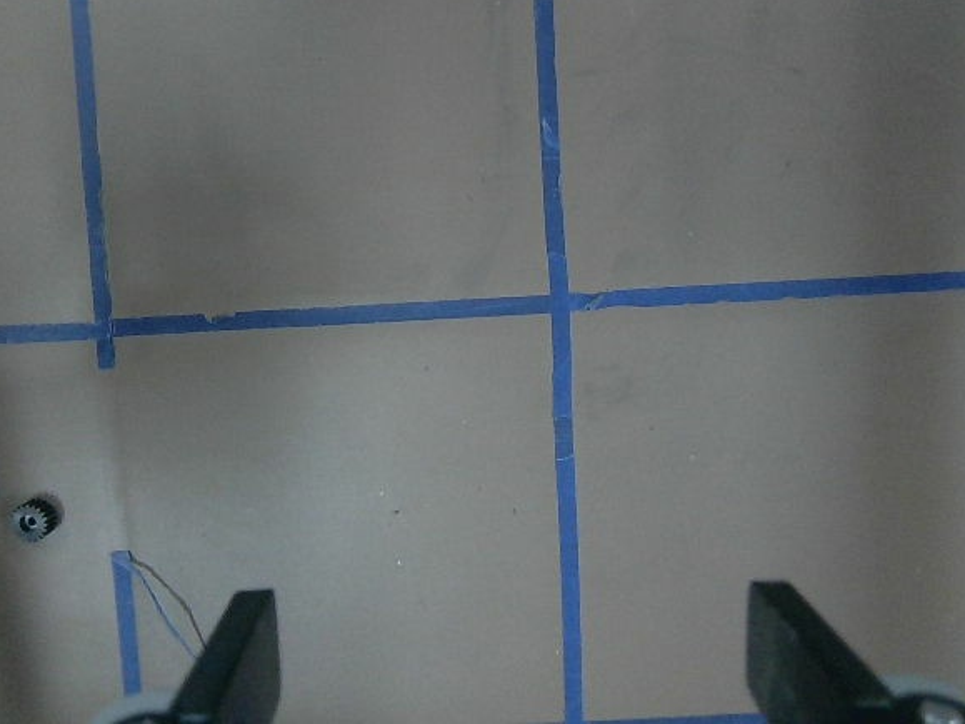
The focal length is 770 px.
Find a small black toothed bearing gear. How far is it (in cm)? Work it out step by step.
Location: (34, 519)
Endpoints: (14, 531), (57, 506)
Size in pixels = √((57 - 14)² + (531 - 506)²) = 50 px
Real size ≈ 2.7 cm
Depth = focal length · real size / size in pixels = 770 · 2.7 / 50 = 41.6 cm
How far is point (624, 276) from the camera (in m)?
0.414
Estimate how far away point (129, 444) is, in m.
0.423
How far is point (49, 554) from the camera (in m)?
0.428
